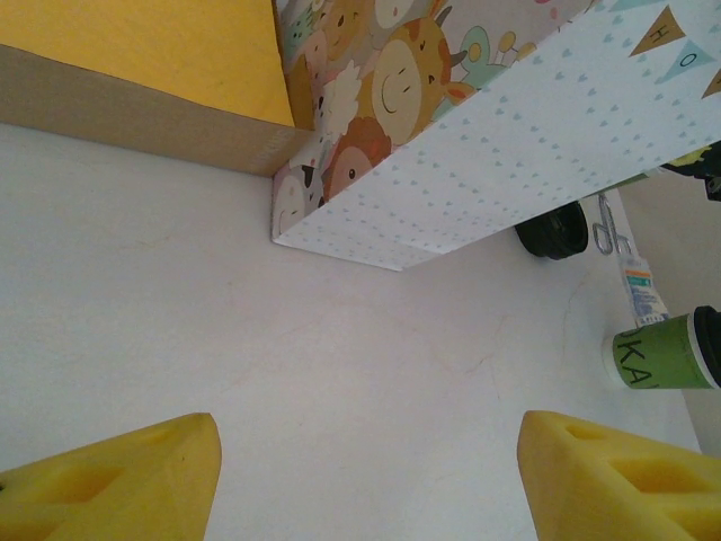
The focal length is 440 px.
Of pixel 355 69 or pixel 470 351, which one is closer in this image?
pixel 355 69

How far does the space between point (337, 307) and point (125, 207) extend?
0.14 meters

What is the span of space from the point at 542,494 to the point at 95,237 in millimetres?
227

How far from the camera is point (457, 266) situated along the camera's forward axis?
15.78 inches

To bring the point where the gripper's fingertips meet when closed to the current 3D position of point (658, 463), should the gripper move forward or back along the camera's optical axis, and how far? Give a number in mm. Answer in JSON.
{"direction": "back", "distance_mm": 24}

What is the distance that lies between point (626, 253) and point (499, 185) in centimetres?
55.4

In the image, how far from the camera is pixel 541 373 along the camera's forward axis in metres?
0.43

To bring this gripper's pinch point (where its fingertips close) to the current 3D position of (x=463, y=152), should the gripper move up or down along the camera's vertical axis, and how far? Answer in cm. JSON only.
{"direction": "up", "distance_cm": 8.8}

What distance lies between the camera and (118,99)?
0.678ft

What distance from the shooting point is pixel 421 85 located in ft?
0.63

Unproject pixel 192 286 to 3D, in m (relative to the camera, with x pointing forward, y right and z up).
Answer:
(0.246, -0.094, -0.009)

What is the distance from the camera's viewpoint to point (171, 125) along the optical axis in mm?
230

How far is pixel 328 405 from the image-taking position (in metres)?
0.28

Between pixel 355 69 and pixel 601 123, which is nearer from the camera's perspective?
pixel 601 123

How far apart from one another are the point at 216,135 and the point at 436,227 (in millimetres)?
135

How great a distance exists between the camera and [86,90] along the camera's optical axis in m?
0.20

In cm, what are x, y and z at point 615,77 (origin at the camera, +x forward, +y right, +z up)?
(16.2, 9.4, 7.1)

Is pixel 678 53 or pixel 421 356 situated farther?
pixel 421 356

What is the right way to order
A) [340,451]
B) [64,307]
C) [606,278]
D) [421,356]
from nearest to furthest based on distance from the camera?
[64,307]
[340,451]
[421,356]
[606,278]

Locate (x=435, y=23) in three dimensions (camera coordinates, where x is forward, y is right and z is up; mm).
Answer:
(189, 32, 106)

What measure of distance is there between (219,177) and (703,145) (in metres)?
0.26

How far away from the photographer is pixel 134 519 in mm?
62

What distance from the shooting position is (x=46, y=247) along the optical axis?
209 mm

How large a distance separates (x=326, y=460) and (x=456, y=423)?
0.399 feet

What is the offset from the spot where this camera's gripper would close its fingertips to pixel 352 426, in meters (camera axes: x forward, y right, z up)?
(0.189, -0.007, -0.065)

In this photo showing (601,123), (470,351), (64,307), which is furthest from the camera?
(470,351)

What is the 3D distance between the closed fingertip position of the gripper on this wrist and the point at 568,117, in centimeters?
15.5
